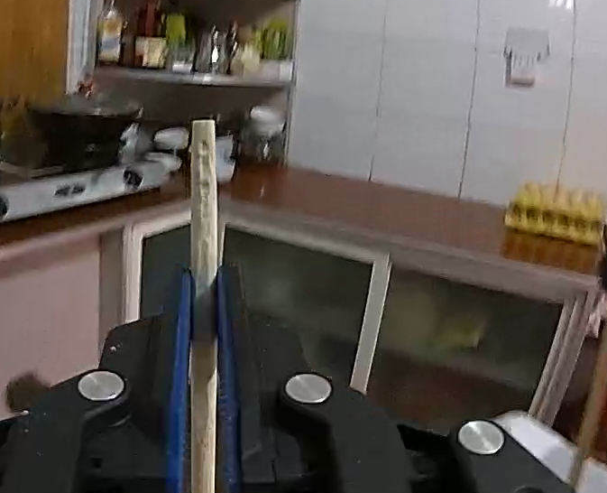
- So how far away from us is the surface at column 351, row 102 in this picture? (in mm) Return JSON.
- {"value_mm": 1918}
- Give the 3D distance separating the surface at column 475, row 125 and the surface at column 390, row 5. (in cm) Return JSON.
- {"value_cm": 49.4}
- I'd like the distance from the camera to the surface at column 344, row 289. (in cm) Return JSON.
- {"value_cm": 146.3}
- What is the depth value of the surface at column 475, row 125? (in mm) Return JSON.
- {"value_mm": 1750}
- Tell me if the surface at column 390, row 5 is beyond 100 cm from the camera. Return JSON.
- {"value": true}
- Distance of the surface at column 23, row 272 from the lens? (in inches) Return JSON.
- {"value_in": 43.5}
